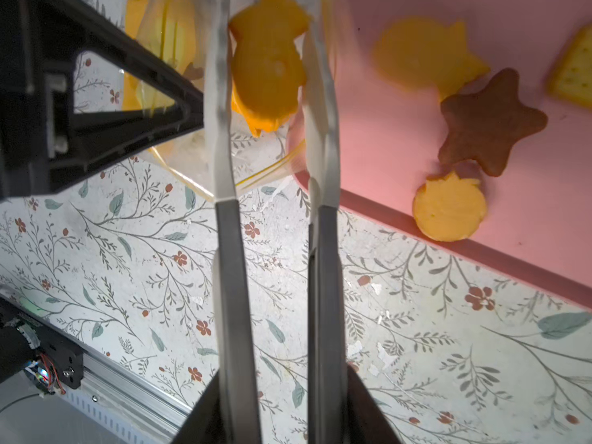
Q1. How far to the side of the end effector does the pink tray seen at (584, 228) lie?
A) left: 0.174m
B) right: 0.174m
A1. B

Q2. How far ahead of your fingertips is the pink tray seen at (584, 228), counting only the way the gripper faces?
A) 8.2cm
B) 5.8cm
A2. A

